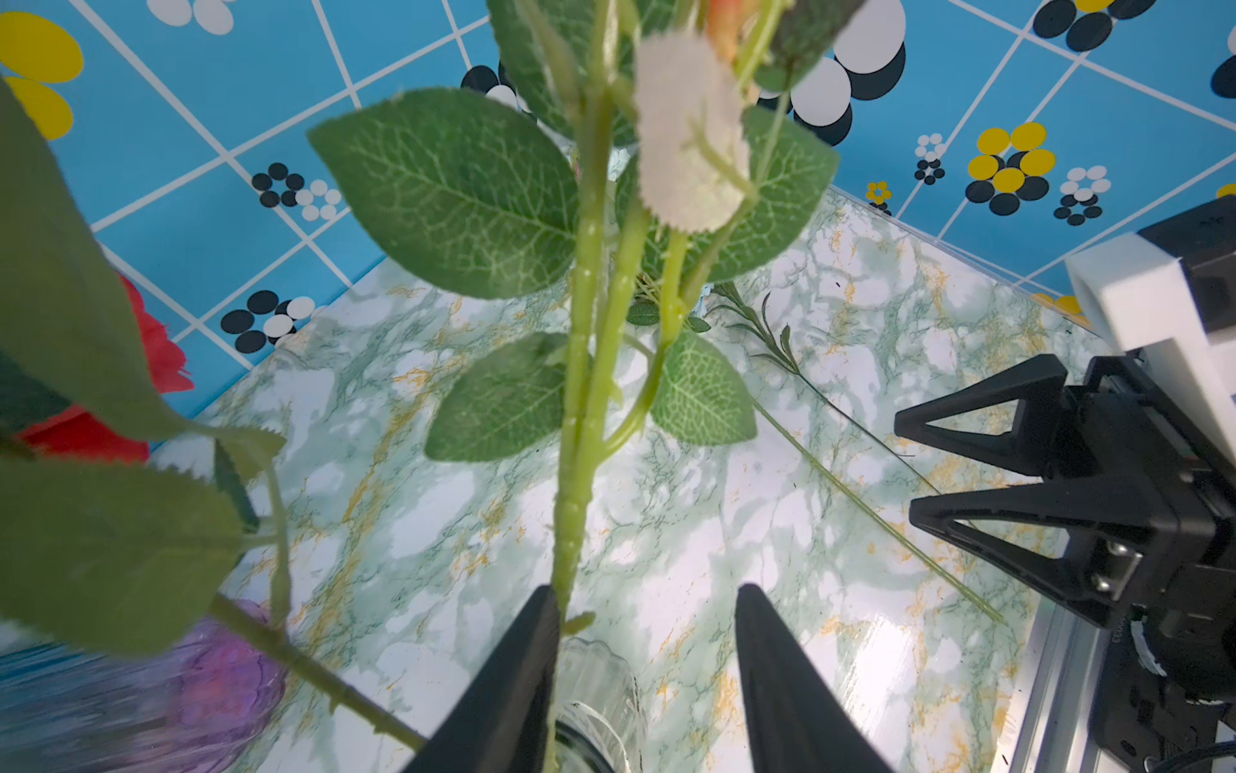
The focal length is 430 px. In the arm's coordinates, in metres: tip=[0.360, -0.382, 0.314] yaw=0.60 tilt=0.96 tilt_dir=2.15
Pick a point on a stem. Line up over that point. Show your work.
Stem: pixel (976, 600)
Spot straight below the gripper: (628, 608)
Offset right in the image: about 0.292 m
Offset up in the image: about 0.005 m
Image right, in the arm's axes = (cos(yaw), sin(yaw)) = (cos(0.60), sin(0.60)) = (0.825, 0.565)
Image up, in the arm's axes = (-sin(yaw), cos(yaw)) = (-0.565, 0.825)
Move = offset right * image right + offset up * image up = 0.292 * (0.825, 0.565) + 0.005 * (-0.565, 0.825) = (0.238, 0.169) m
Target = tip + move = (0.360, -0.382) + (0.238, 0.169) = (0.598, -0.213) m
Length of the move = sqrt(0.238^2 + 0.169^2) = 0.292 m
Already lined up (within 0.02 m)? 0.292 >= 0.02, so no
